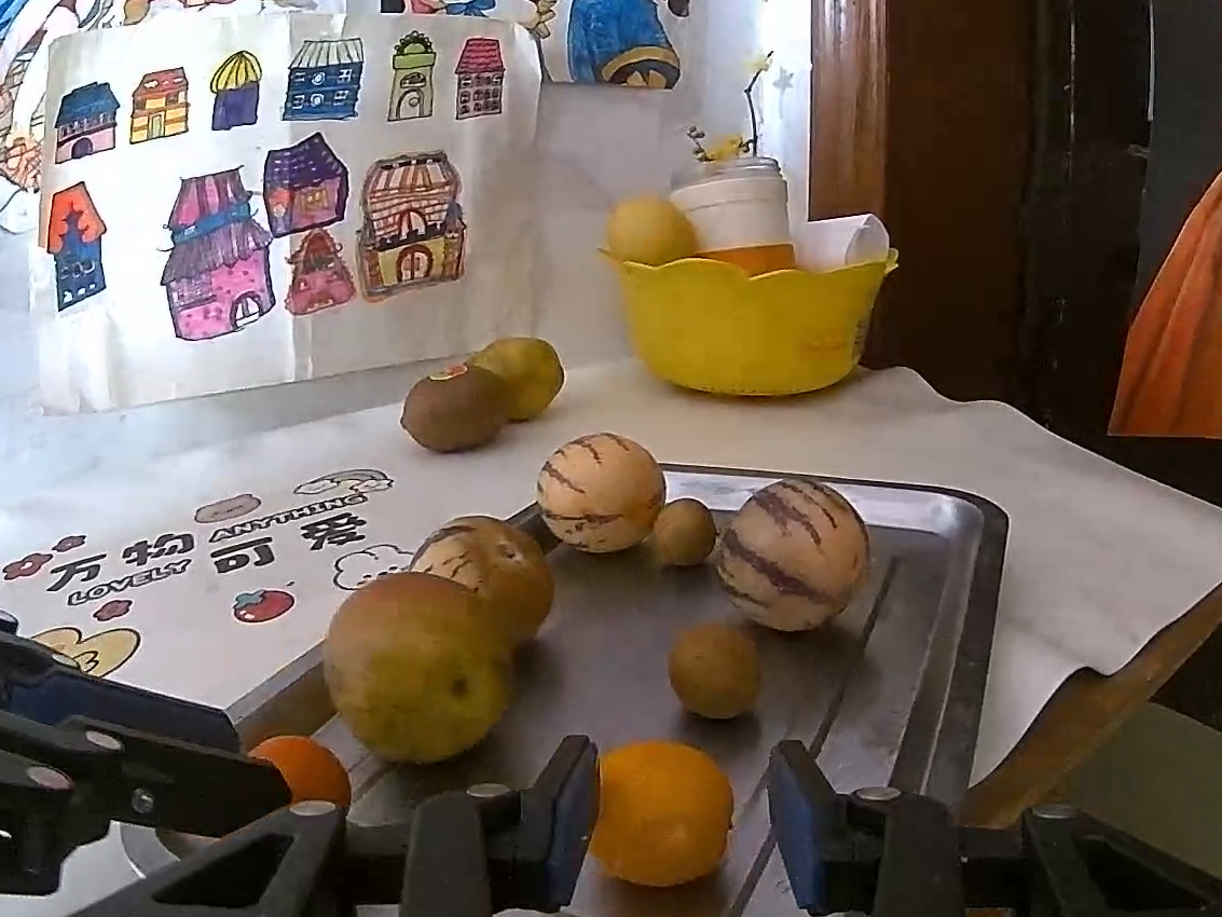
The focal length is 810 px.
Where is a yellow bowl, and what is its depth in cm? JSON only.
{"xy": [713, 327], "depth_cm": 49.9}
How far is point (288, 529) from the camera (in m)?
0.368
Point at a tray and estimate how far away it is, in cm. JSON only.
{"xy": [887, 692], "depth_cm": 24.0}
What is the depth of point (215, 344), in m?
0.455
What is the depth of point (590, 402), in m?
0.542
